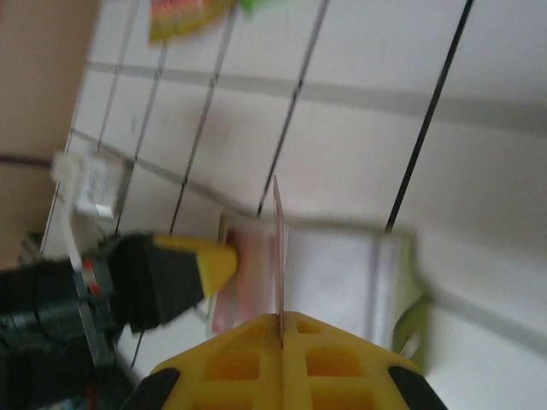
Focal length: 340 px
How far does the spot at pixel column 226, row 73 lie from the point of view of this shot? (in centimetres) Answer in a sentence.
I'd say 30.3 cm.
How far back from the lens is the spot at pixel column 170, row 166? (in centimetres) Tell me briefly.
Roughly 34.1 cm from the viewpoint.
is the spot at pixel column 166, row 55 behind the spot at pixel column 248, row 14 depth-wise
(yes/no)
Yes
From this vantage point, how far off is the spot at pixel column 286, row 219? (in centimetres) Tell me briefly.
Roughly 24.5 cm from the viewpoint.
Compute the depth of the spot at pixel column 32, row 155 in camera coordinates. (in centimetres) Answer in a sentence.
It's 54.9 cm away.
